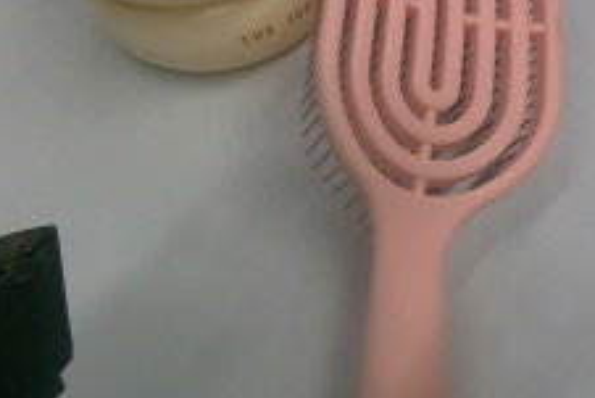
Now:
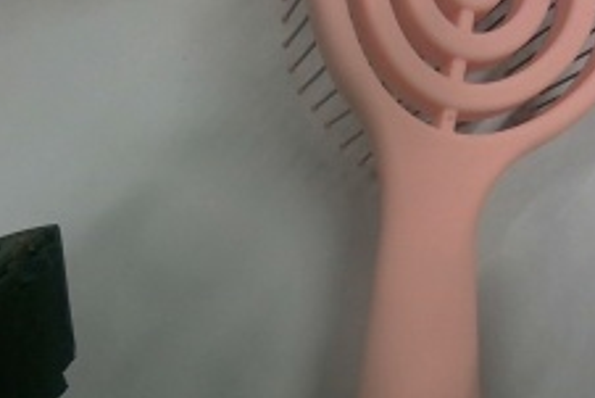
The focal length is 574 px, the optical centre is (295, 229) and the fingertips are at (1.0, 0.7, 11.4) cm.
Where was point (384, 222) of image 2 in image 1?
[373, 259]
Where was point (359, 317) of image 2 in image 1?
[359, 339]
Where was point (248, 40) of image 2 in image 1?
[275, 132]
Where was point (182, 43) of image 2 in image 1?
[224, 134]
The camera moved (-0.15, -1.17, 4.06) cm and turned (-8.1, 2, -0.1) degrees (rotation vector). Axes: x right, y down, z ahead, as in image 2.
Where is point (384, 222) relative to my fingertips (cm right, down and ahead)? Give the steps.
Same point in image 1: (373, 259)
Lens distortion: small
Without the rotation = (373, 259) rotated by (8.1, -2, 0.1) degrees = (353, 178)
Parallax in y = 178 − 222 = -44 px
Pixels from centre = 178 − 229 = -51 px
Depth = (focal length × move down − pixels from centre × move ahead) ÷ parallax = (574 × (-1.17) − (-51) × 4.06) ÷ (-44) = (-671.58 − (-207.06)) ÷ (-44) = -464.52 ÷ (-44) = 10.6 cm
Right of the camera = (x − centre x) × depth ÷ focal length = (384 − 295) × 10.6 ÷ 574 = 1.6 cm
Down from the camera = (y − centre y) × depth ÷ focal length = (222 − 229) × 10.6 ÷ 574 = -0.1 cm
Offset = (right, down, depth) − fingertips = (1.6, -0.1, 10.6) − (1.0, 0.7, 11.4) = (0.6, -0.8, -0.8) cm
Would the fingertips close on that exact spot? maybe
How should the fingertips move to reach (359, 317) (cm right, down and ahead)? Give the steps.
Same point in image 1: (359, 339)
Lens distortion: small
Without the rotation = (359, 339) rotated by (8.1, -2, 0.1) degrees = (338, 256)
Parallax in y = 256 − 317 = -61 px
Pixels from centre = 256 − 229 = 27 px
Depth = (focal length × move down − pixels from centre × move ahead) ÷ parallax = (574 × (-1.17) − 27 × 4.06) ÷ (-61) = (-671.58 − 109.62) ÷ (-61) = -781.2 ÷ (-61) = 12.8 cm
Right of the camera = (x − centre x) × depth ÷ focal length = (359 − 295) × 12.8 ÷ 574 = 1.4 cm
Down from the camera = (y − centre y) × depth ÷ focal length = (317 − 229) × 12.8 ÷ 574 = 2.0 cm
Offset = (right, down, depth) − fingertips = (1.4, 2.0, 12.8) − (1.0, 0.7, 11.4) = (0.4, 1.3, 1.4) cm
Would the fingertips close on that exact spot? maybe
